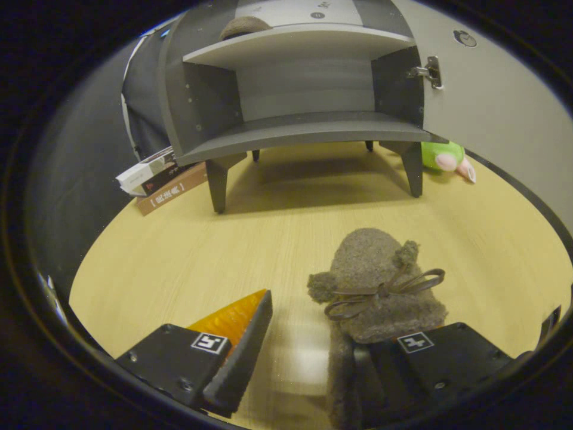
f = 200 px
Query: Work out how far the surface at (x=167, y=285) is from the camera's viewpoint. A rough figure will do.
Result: 203 millimetres
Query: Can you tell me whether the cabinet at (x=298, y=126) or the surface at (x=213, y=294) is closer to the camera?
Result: the surface at (x=213, y=294)
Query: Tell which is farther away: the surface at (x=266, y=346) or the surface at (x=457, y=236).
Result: the surface at (x=457, y=236)
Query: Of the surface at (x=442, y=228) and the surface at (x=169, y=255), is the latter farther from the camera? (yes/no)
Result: yes
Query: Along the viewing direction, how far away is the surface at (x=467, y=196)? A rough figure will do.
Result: 255 millimetres
